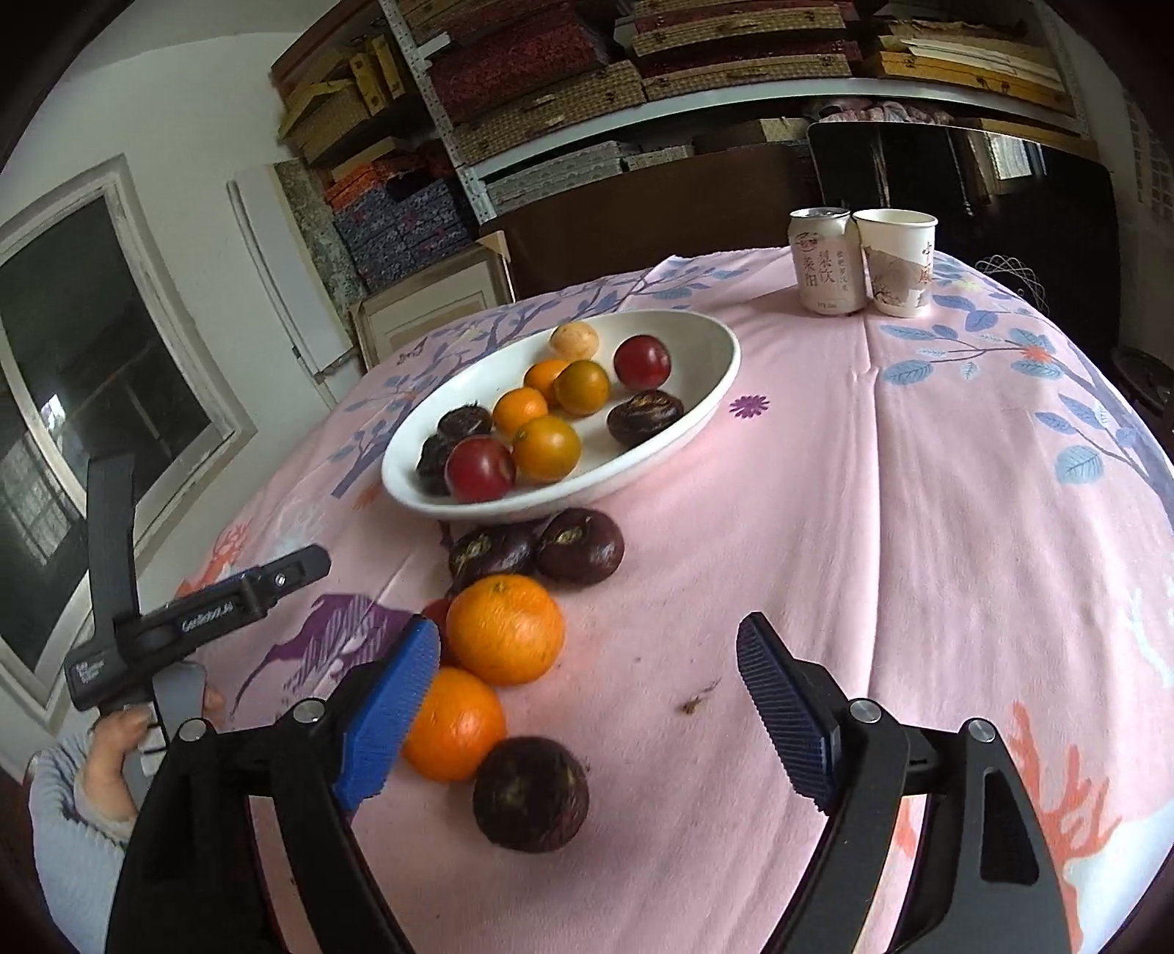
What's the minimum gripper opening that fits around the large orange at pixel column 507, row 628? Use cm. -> approximately 5 cm
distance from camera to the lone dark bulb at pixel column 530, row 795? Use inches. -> approximately 5 in
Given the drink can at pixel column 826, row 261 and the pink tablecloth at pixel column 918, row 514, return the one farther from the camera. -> the drink can
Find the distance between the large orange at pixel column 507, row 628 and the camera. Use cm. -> approximately 16 cm
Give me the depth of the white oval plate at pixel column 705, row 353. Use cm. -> approximately 30 cm
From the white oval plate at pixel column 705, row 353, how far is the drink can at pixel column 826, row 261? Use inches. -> approximately 6 in
